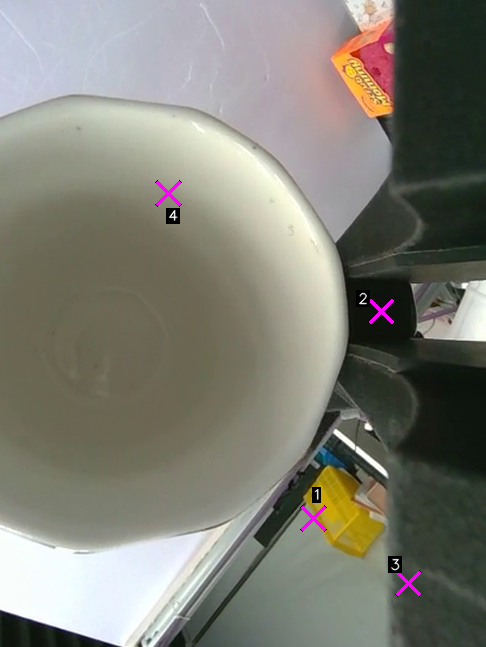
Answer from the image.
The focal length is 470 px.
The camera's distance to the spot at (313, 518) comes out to 119 in.
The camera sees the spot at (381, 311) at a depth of 4 in.
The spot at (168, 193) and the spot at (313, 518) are 126 in apart.
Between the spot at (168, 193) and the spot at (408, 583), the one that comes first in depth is the spot at (408, 583).
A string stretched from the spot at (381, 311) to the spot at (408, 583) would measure 3 in.
